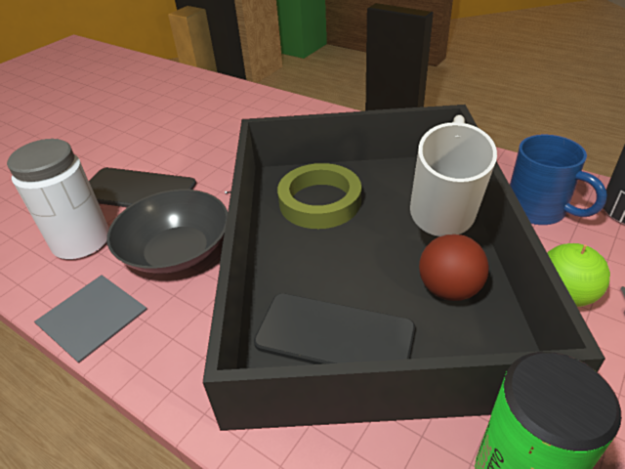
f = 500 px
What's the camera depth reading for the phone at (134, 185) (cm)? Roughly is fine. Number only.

69

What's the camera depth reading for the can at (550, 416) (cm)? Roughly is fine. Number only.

29

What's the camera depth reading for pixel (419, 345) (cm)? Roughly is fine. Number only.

47

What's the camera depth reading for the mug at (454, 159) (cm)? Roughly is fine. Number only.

51

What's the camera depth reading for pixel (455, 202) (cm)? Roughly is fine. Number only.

46

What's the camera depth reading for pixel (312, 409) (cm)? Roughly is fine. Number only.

41

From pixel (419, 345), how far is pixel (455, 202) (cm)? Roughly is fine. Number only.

14

